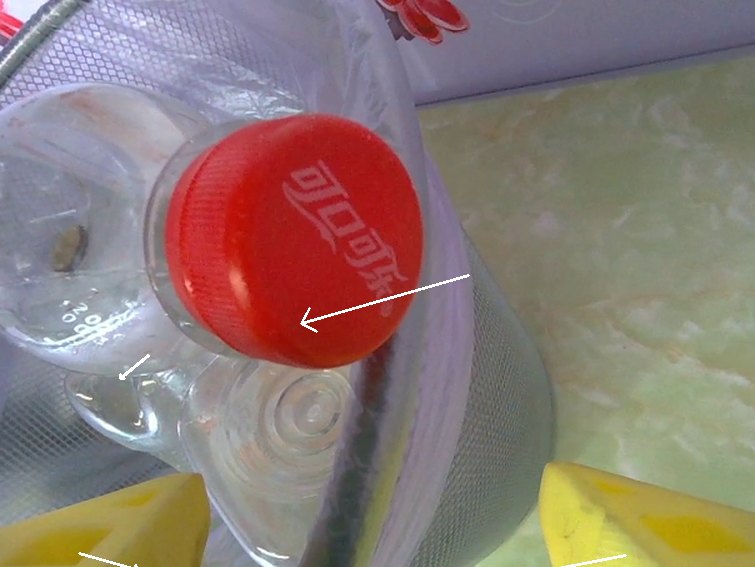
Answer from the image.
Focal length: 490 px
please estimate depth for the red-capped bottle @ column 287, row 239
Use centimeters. approx. 5.2 centimeters
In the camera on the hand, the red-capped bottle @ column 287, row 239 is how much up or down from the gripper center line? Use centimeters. up by 5.6 centimeters
